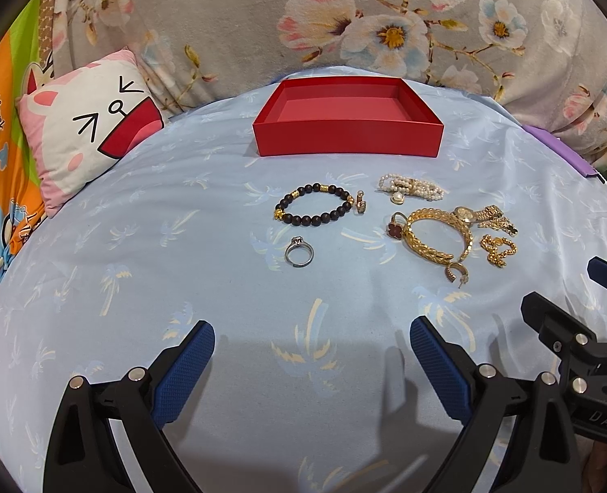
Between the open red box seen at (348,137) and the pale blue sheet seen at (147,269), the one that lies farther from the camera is the open red box.
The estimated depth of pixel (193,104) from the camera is 54.6 cm.
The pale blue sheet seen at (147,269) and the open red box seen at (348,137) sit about 26.0 cm from each other.
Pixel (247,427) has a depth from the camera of 10.1 cm.
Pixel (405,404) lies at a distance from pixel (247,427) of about 8.2 cm.
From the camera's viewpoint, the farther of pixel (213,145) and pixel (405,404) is pixel (213,145).
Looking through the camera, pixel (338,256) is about 17.8 cm away.
